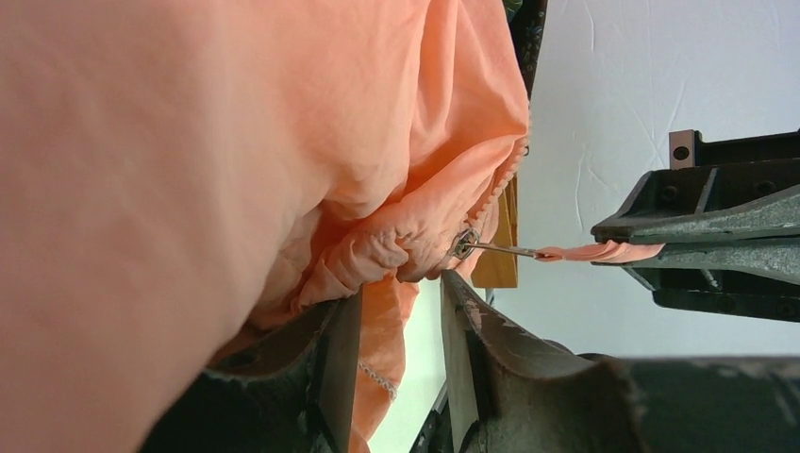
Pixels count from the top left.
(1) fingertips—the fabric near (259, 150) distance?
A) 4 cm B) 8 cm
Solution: B
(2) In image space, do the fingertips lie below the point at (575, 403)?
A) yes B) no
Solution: B
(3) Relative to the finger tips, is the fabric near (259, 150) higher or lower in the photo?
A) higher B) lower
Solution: A
